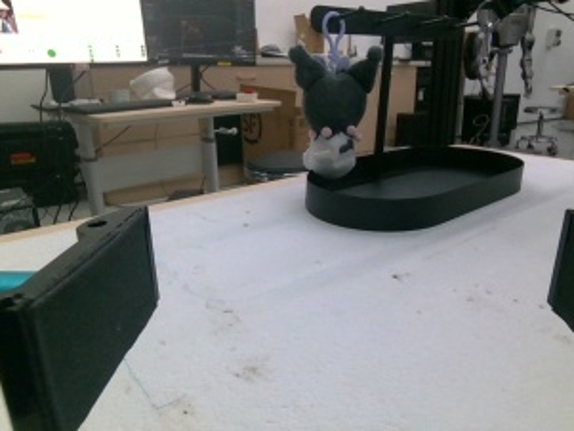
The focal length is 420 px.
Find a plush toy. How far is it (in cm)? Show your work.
Location: (336, 82)
Endpoints: (331, 178), (334, 60)
Size in pixels = √((334 − 331)² + (178 − 60)²) = 118 px
True size ≈ 11.7 cm
Distance from the camera = focal length × true size ÷ size in pixels = 420 × 11.7 ÷ 118 = 41.6 cm
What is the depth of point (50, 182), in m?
2.408
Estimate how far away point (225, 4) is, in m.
1.882
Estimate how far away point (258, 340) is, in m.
0.219
